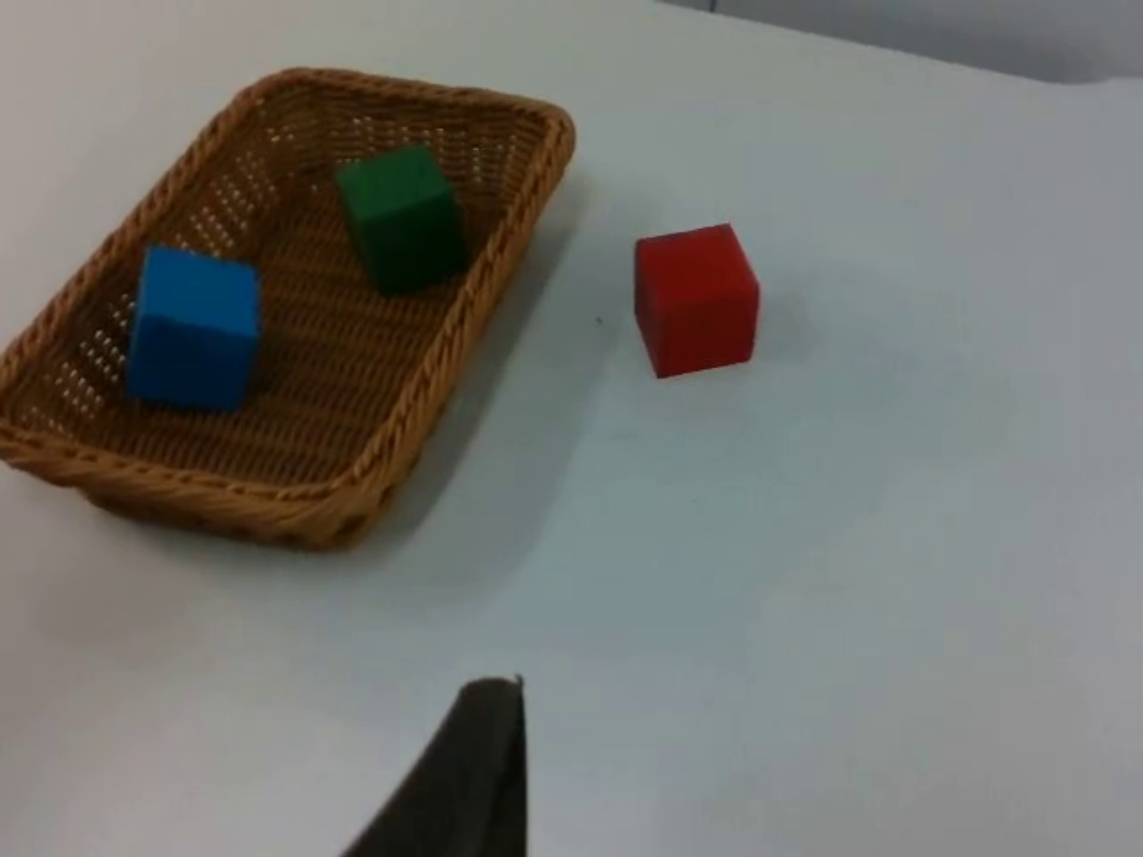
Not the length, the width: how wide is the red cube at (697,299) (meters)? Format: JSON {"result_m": 0.06}
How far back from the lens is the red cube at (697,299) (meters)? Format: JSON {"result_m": 0.51}
